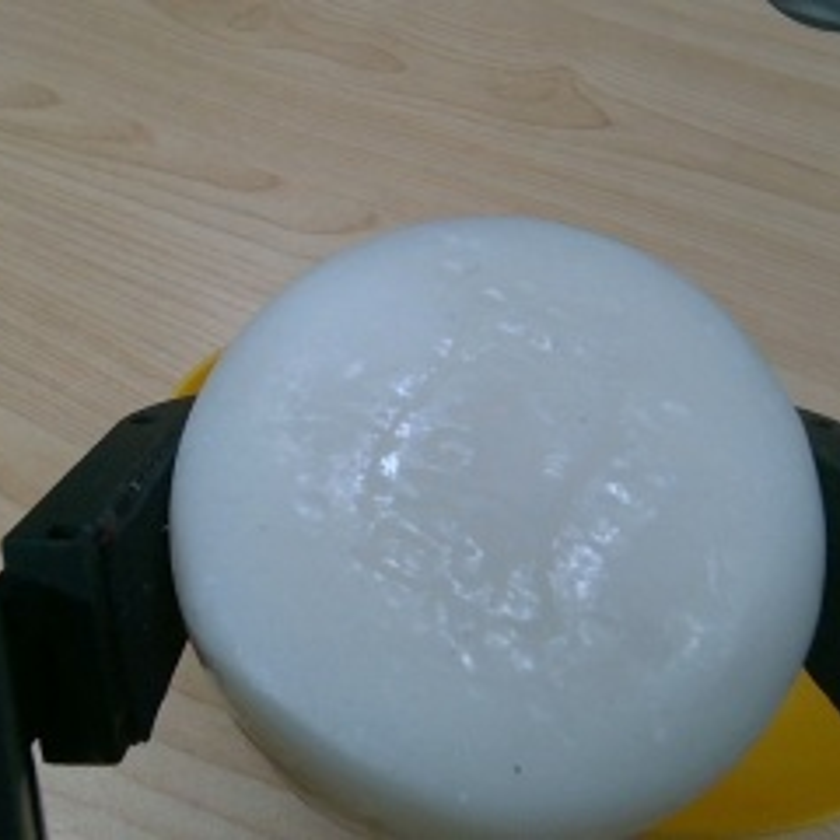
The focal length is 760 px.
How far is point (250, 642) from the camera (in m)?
0.07
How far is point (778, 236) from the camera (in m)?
0.21
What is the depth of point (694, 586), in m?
0.07
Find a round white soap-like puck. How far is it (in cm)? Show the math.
Position in the image: (498, 502)
Edges: (173, 526), (820, 526)
Size in the image = 820 − 173 = 647 px
Actual size ≈ 6.3 cm
Distance from the camera = focal length × actual size ÷ size in the image = 760 × 6.3 ÷ 647 = 7.4 cm
